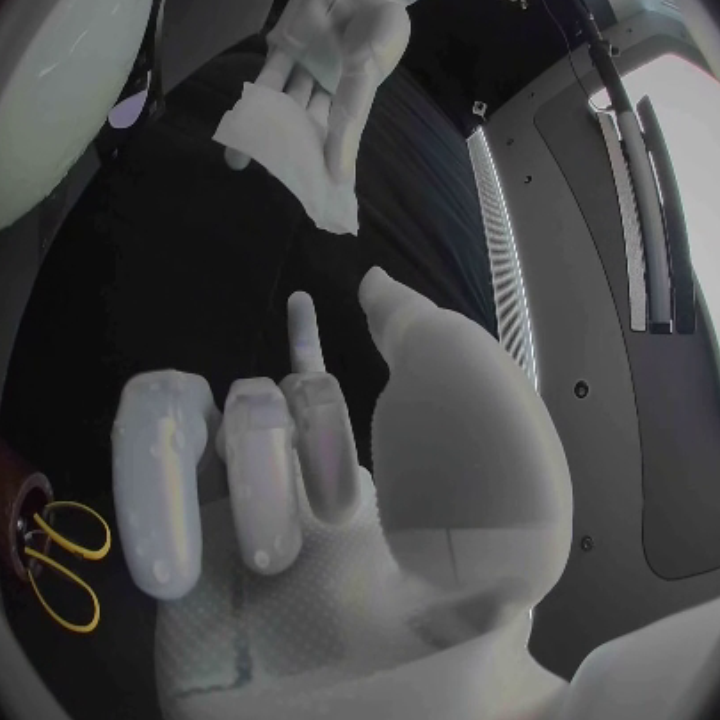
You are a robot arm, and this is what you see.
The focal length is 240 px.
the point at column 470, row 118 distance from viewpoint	199.1 cm
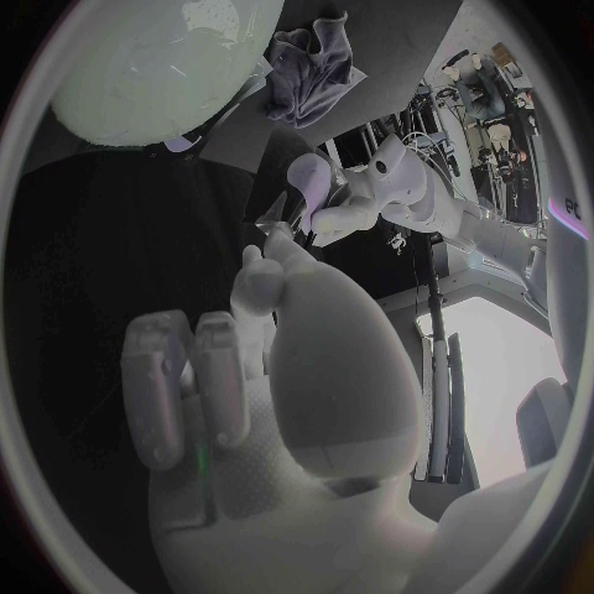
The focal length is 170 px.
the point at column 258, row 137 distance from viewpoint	35.5 cm
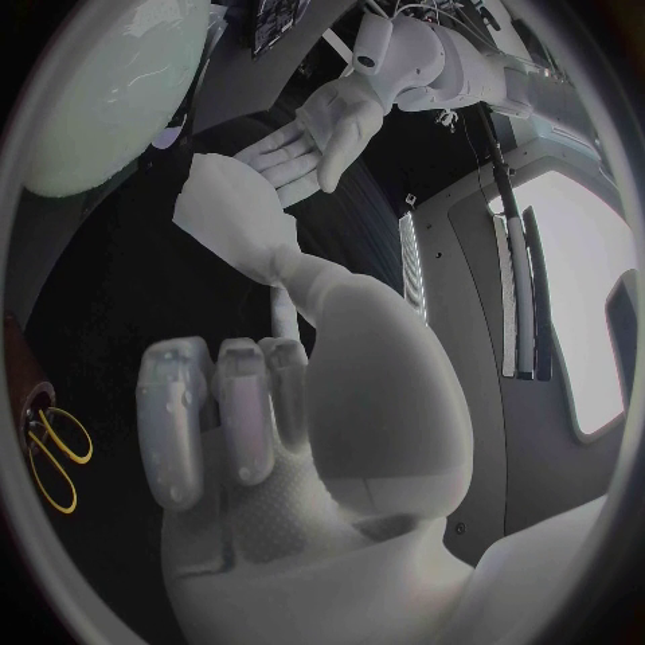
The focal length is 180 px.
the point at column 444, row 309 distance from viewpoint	141.1 cm
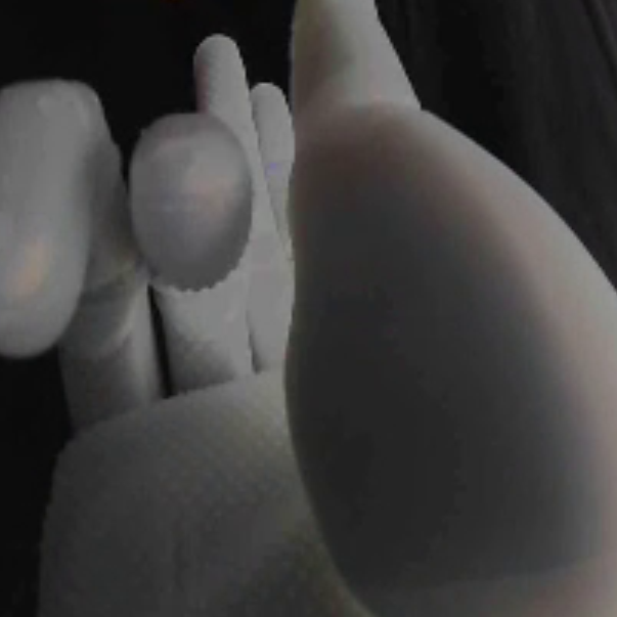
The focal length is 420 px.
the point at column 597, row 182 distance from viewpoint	87.7 cm
